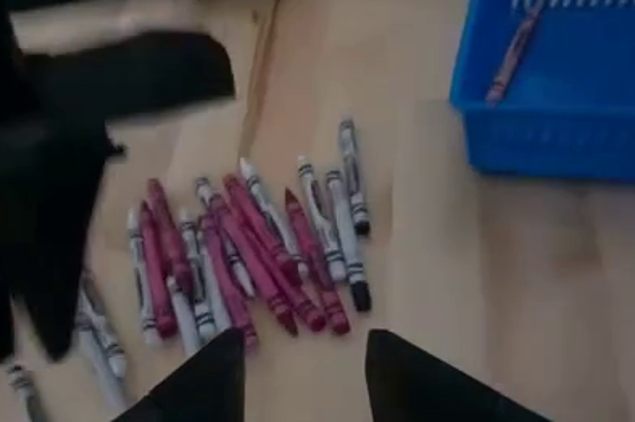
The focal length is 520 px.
The pinkish-red crayon at x=174, y=255 and the maroon-red crayon at x=311, y=250 differ in distance from the gripper's fingertips, and the farther object is the pinkish-red crayon.
Horizontal move in the image needed to bring the pinkish-red crayon at x=174, y=255 to the blue basket at x=572, y=126: right.
Taking the blue basket at x=572, y=126 as reference, the silvery-grey crayon at x=311, y=187 appears on the left side in the photo.
In image terms, the vertical direction the silvery-grey crayon at x=311, y=187 must move to reach the pinkish-red crayon at x=174, y=255 is down.
Vertical direction of the maroon-red crayon at x=311, y=250 from the blue basket at x=572, y=126 in the frame: down
